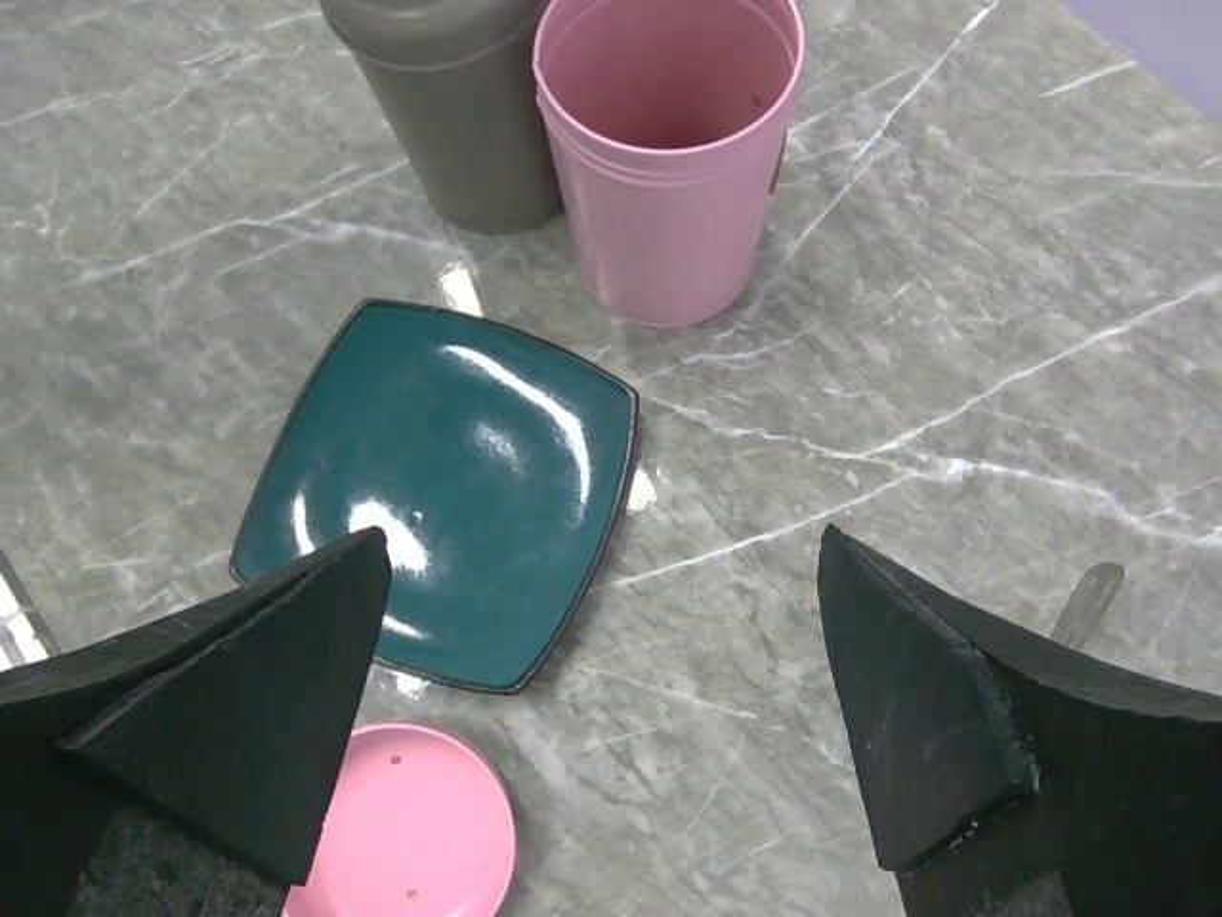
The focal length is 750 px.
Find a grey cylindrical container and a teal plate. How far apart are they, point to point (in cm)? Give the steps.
Grey cylindrical container: at (443, 62), depth ≈ 30.9 cm
Teal plate: at (443, 428), depth ≈ 40.5 cm
Offset across the image ≈ 15.0 cm
Depth offset = 40.5 − 30.9 = 9.6 cm
Total distance = √(offset across the image² + depth offset²) = √(15.0² + 9.6²) = 17.8 cm
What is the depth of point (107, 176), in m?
0.477
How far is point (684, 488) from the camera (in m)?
0.407
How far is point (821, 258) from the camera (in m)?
0.436
